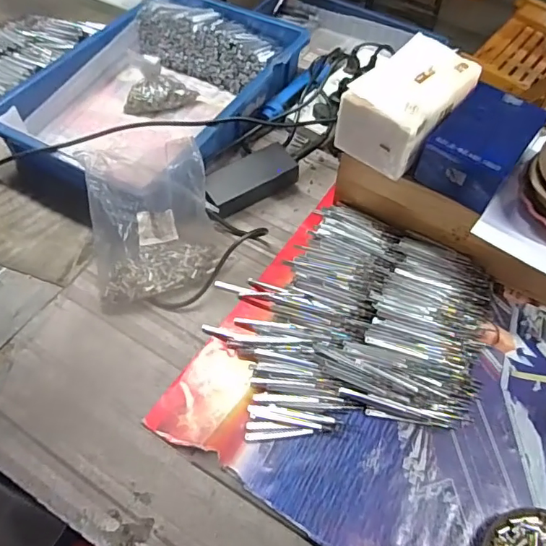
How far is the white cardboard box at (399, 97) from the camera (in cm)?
59.5
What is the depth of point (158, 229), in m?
0.530
